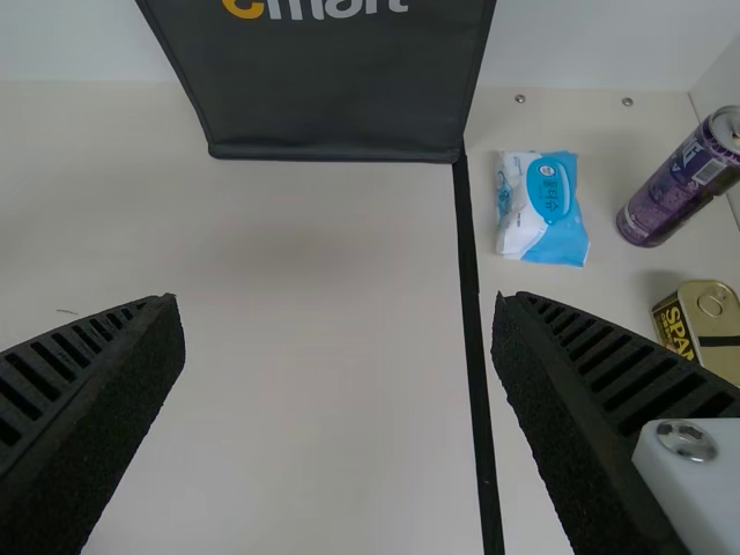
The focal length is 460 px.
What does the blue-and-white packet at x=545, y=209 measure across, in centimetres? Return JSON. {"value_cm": 8.8}
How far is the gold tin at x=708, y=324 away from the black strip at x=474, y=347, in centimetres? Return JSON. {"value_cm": 21.2}
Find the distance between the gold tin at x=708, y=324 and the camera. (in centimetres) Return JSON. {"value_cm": 41.3}
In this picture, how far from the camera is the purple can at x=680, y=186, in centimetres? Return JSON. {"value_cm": 41.2}
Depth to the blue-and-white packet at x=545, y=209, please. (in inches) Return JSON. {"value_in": 17.7}
